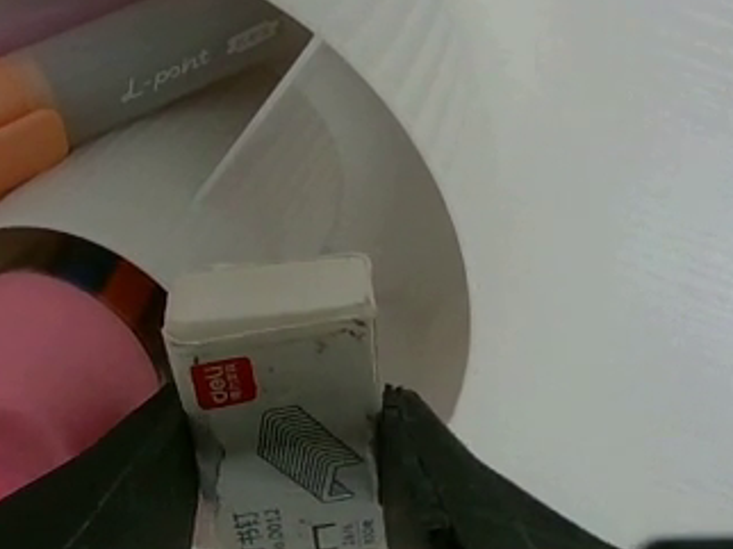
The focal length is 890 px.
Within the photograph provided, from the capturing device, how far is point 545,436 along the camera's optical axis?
0.976ft

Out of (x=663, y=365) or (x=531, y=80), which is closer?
(x=531, y=80)

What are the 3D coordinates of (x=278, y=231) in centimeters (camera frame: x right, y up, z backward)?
(-1.9, 0.9, -18.9)

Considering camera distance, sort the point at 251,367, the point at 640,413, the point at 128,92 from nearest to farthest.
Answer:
the point at 251,367, the point at 128,92, the point at 640,413

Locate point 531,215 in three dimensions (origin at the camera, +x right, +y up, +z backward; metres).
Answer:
(0.047, 0.017, -0.259)

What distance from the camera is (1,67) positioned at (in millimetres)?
167

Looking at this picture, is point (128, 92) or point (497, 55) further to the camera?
point (497, 55)

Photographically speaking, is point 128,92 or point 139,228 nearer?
point 139,228

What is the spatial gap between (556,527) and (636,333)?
195mm

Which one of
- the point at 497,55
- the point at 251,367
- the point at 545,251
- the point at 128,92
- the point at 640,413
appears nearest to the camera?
the point at 251,367

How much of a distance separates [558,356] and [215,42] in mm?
150

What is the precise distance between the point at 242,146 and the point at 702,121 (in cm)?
13.1

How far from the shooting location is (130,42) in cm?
18.0

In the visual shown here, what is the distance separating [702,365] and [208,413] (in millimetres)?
188

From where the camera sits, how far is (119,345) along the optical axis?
152 mm

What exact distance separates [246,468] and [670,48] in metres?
0.159

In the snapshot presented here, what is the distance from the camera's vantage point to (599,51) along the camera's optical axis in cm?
23.3

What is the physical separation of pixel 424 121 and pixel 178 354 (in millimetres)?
72

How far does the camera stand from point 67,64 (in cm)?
17.2

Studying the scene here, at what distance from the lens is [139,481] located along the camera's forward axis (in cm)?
10.2

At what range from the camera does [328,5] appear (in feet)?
0.532

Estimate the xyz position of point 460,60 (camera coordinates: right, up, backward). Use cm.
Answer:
(2.5, 5.6, -23.7)

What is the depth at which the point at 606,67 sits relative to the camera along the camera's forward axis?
0.769 feet
